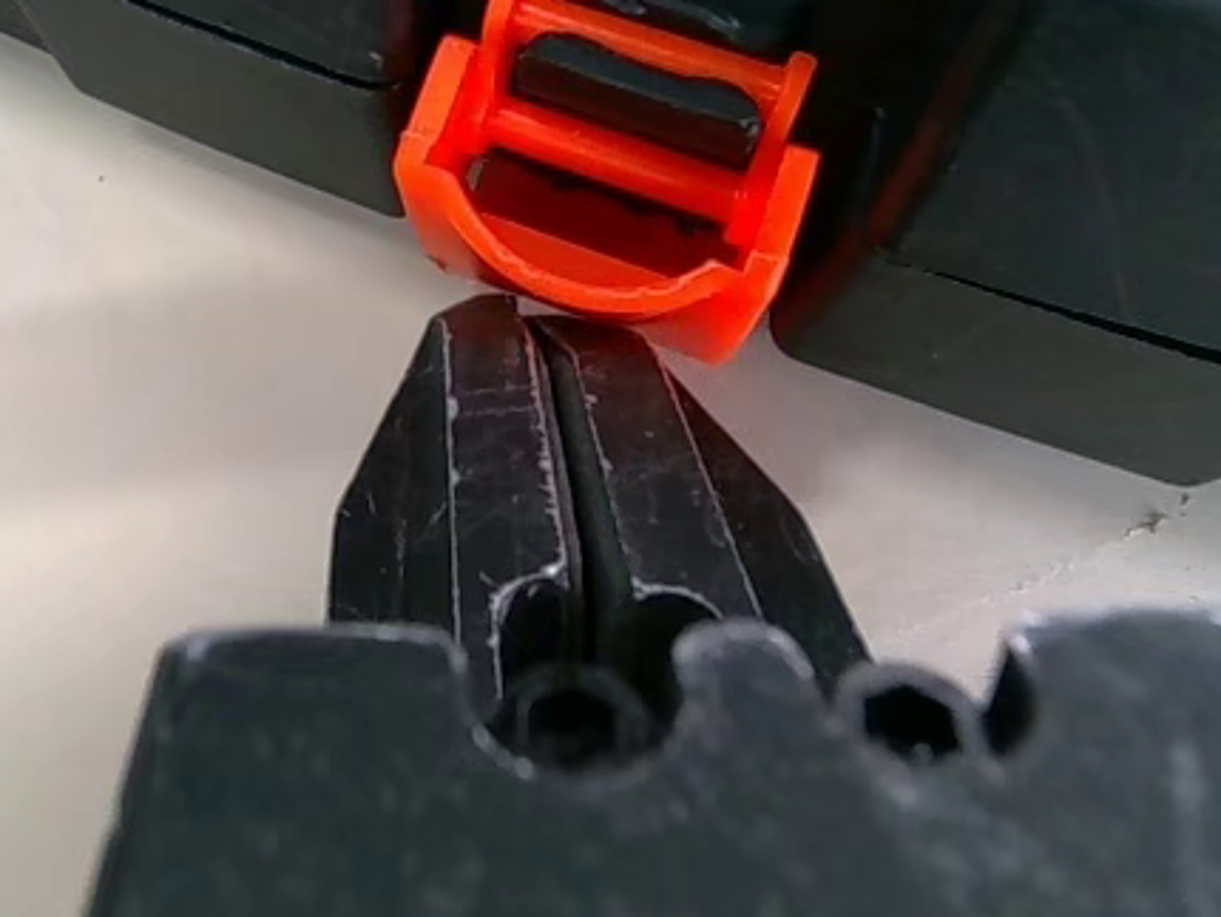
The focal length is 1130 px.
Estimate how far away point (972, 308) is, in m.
0.08
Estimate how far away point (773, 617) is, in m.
0.06
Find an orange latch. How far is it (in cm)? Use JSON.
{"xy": [594, 220], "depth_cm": 8.7}
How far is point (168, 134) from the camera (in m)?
0.12
